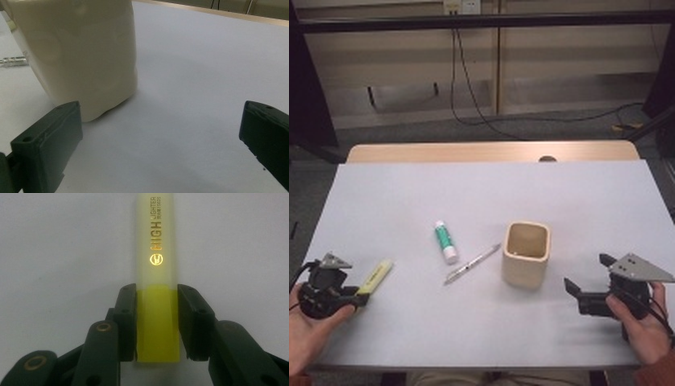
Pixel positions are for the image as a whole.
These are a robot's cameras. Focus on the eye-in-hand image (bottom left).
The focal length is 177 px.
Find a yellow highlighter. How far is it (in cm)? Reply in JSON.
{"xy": [157, 291], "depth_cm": 9.1}
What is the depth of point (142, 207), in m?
0.101
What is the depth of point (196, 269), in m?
0.123
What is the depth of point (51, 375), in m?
0.053
